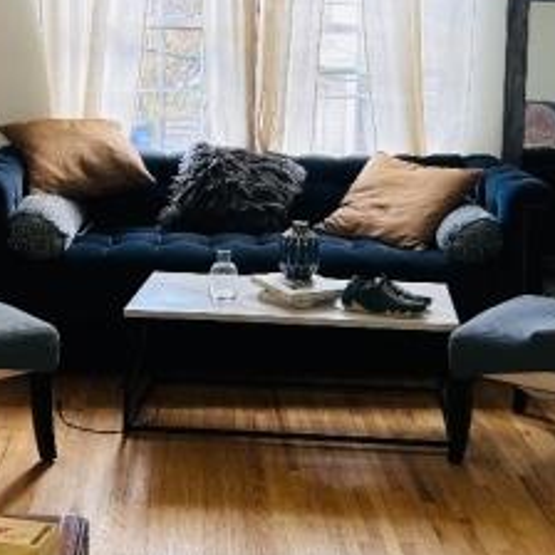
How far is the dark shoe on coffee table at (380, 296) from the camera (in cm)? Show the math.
Edge pixels: (341, 293), (430, 299)
True size ~ 29.0 cm
Size in the image = sqrt((430 - 341)**2 + (299 - 293)**2) = 89 px
Focal length ~ 1120 px
Distance from the camera = focal length * true size / size in the image = 1120 * 29.0 / 89 = 364.9 cm
